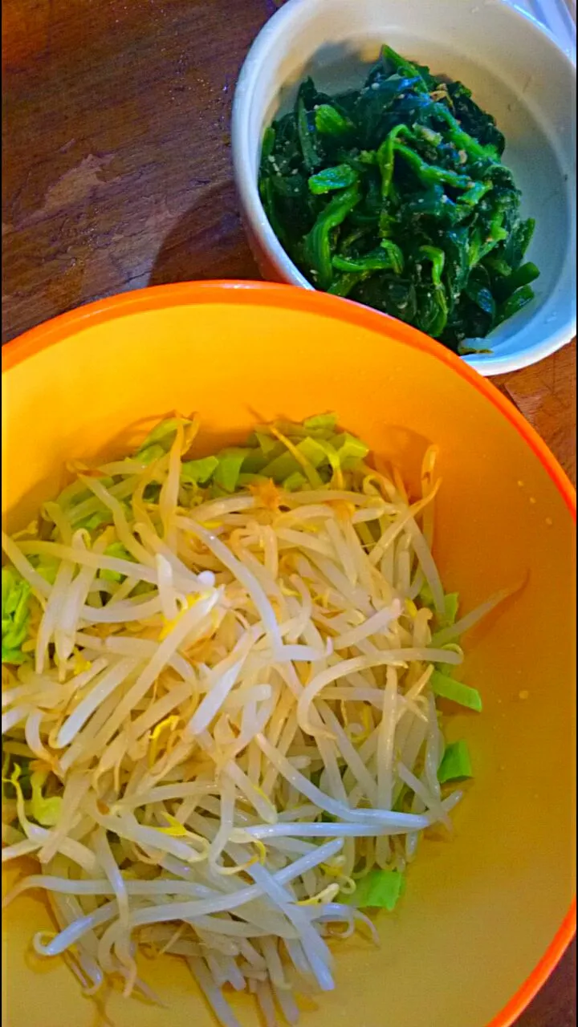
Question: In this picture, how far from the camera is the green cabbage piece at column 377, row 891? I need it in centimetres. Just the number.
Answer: 31.0

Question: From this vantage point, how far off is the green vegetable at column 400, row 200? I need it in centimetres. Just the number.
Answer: 33.7

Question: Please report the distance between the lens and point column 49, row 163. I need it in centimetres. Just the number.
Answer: 34.8

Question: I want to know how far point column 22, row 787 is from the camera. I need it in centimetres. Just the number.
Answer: 29.6

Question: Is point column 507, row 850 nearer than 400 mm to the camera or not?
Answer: yes

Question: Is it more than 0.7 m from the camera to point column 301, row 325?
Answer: no

